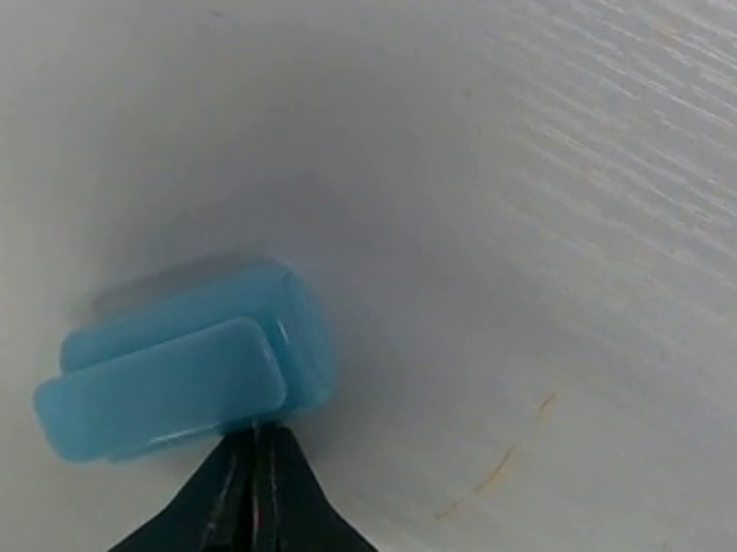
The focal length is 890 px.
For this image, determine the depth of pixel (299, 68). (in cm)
13 centimetres.

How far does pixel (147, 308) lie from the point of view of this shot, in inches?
6 inches.

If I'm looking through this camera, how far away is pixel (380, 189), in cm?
13 centimetres.

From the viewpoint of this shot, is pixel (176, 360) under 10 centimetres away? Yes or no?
No.

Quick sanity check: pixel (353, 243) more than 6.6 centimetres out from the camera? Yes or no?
Yes.

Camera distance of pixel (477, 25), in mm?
126 millimetres.

